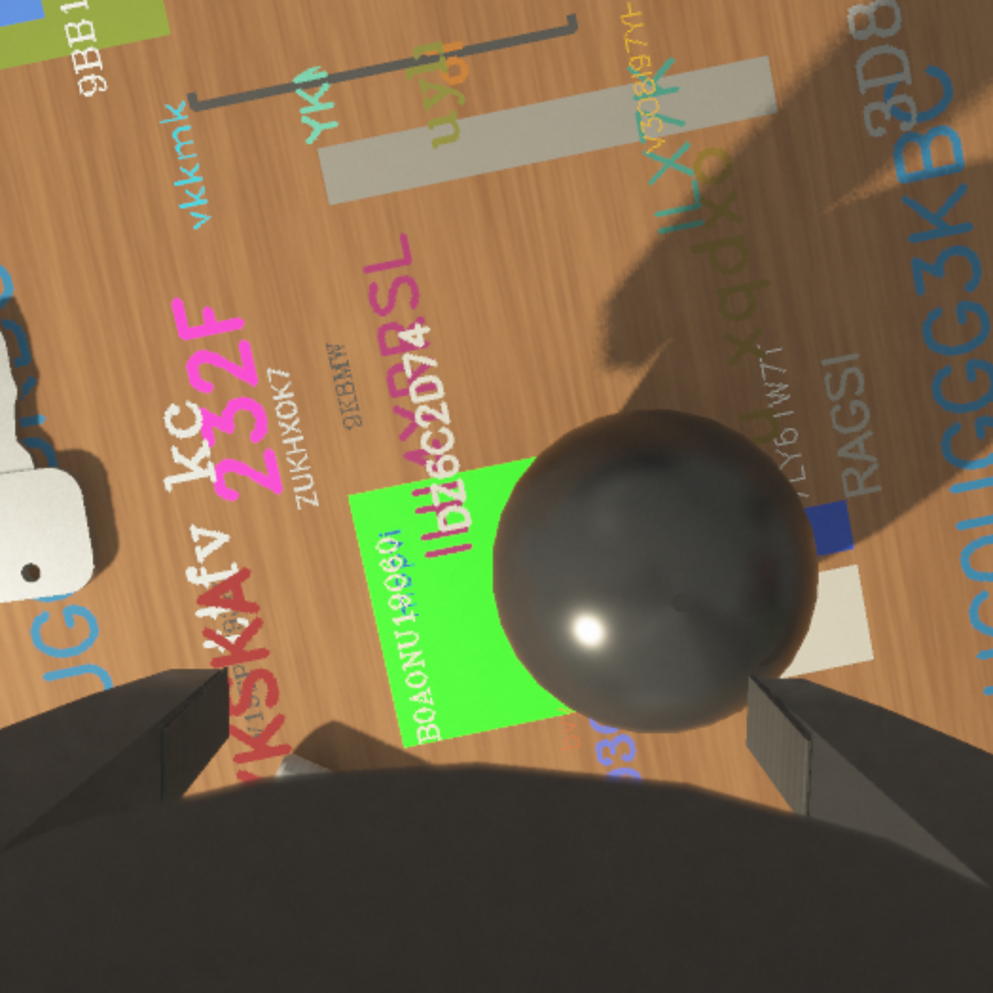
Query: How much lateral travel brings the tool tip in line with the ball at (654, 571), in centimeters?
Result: Right 2.5 cm.
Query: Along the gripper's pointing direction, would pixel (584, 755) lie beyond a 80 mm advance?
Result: No.
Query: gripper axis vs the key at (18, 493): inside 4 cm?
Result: No.
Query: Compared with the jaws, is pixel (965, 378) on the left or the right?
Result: Right.
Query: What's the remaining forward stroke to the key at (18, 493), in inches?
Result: 1.8 in.
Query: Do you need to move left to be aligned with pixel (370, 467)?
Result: Yes.
